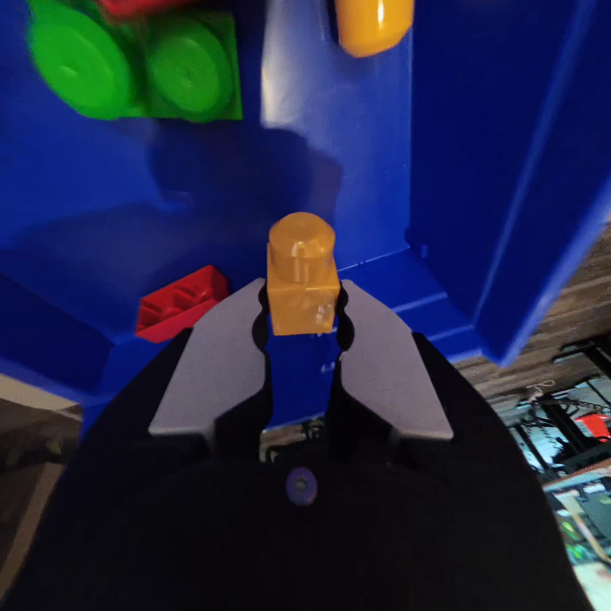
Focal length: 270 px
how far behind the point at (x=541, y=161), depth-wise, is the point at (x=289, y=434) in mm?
2554

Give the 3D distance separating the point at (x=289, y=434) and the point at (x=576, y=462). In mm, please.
2655

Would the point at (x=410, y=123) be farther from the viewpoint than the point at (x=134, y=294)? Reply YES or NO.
NO

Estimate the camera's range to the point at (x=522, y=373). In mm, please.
2443

